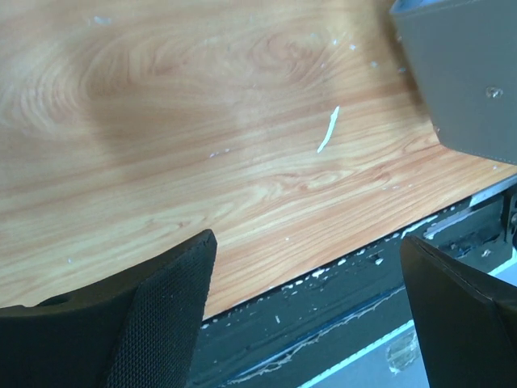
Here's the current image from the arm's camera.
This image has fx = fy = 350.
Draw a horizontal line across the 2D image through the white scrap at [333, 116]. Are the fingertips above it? No.
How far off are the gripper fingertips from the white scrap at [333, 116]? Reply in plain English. The white scrap at [333, 116] is 12.2 cm away.
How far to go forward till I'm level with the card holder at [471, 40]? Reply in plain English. 9.7 cm or so.
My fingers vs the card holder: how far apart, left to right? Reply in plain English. Approximately 8.2 cm to the right.
